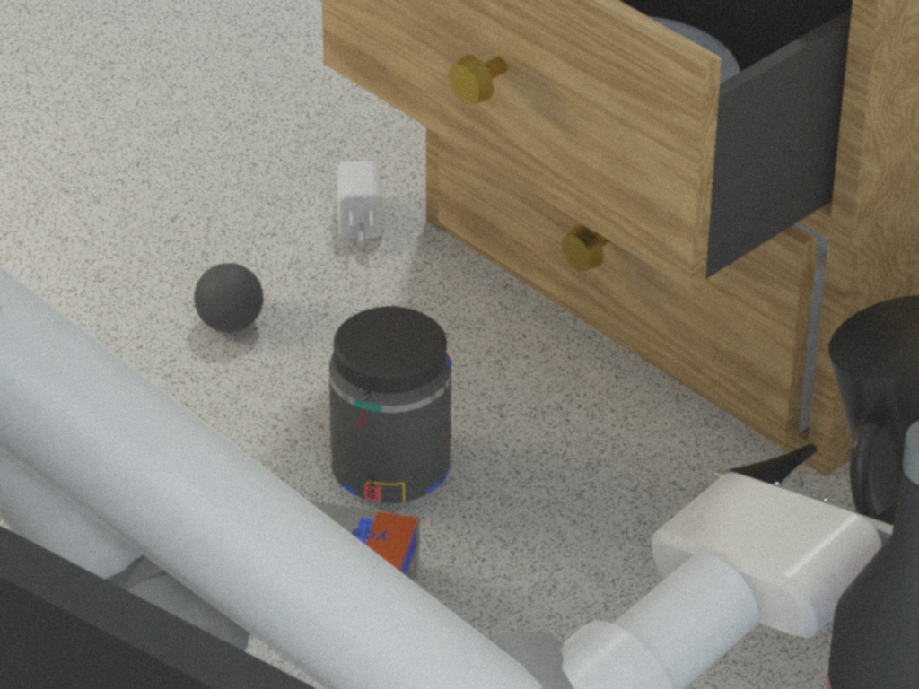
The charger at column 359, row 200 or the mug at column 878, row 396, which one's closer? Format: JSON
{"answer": "mug"}
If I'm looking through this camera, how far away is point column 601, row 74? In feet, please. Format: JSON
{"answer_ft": 6}
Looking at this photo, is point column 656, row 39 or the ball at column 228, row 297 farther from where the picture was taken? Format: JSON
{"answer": "ball at column 228, row 297"}
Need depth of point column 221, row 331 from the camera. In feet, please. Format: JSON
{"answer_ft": 7}
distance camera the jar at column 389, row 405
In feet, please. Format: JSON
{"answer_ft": 6}
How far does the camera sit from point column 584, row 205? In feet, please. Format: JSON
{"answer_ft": 6}
